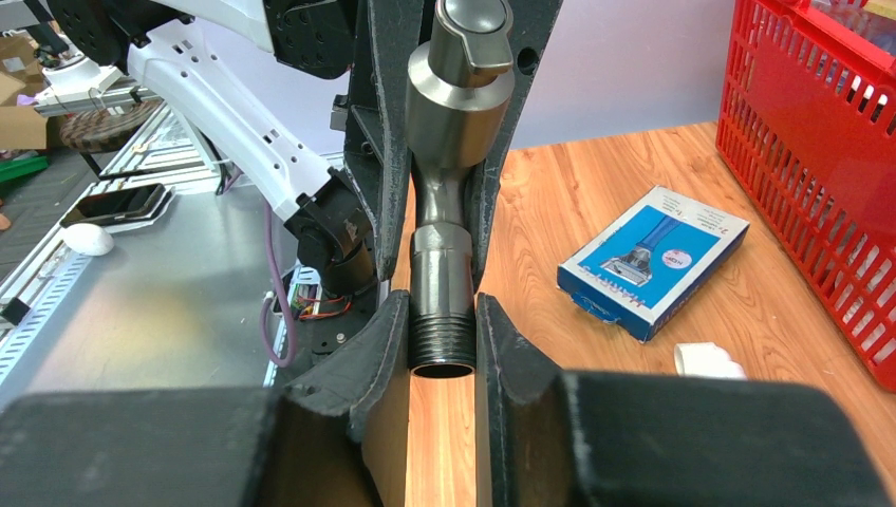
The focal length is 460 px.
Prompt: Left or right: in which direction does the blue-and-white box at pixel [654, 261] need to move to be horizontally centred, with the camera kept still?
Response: left

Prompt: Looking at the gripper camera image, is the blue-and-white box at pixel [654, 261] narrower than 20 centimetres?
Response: yes

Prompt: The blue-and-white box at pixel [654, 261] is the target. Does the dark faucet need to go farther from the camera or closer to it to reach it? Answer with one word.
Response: farther

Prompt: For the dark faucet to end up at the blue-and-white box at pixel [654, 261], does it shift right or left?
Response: right

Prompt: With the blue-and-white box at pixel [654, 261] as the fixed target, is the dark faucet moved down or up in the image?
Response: down

